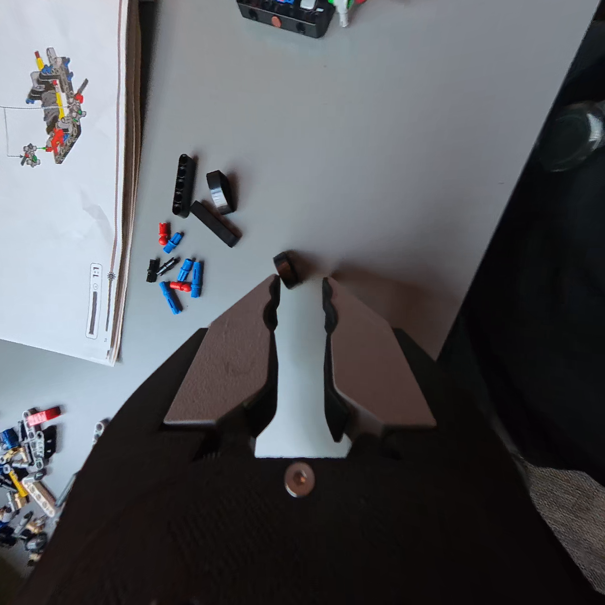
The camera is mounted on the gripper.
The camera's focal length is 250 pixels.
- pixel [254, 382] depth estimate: 2.9 inches
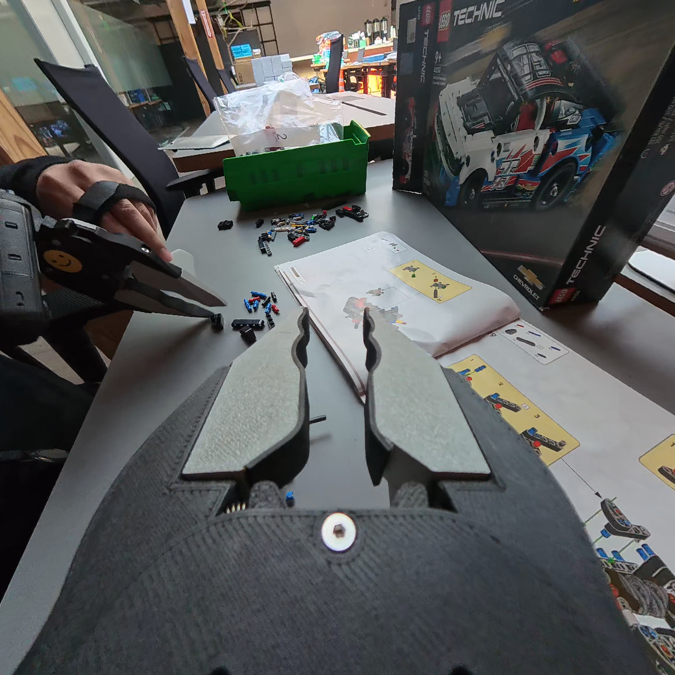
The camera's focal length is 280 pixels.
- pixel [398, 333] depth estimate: 4.5 inches
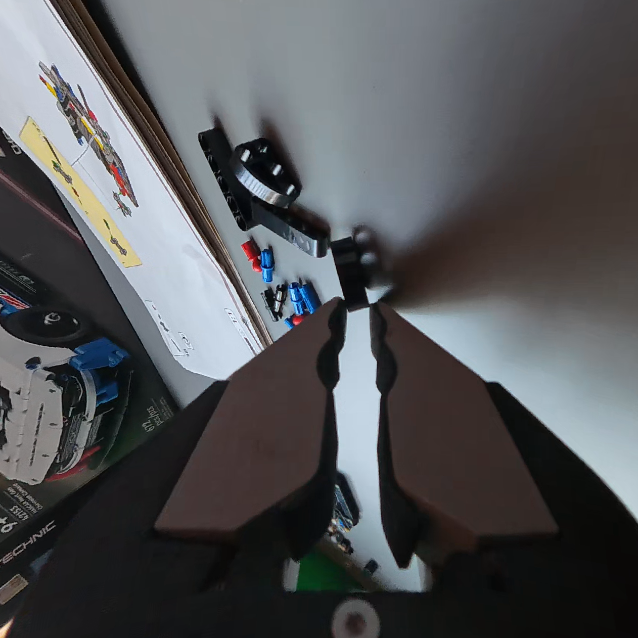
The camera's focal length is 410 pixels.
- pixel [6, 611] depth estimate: 17.0 inches
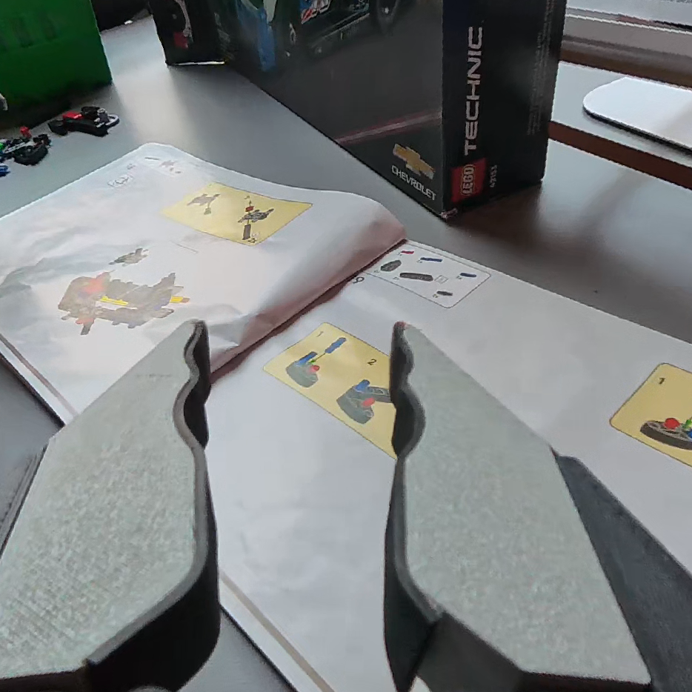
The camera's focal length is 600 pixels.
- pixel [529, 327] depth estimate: 10.2 inches
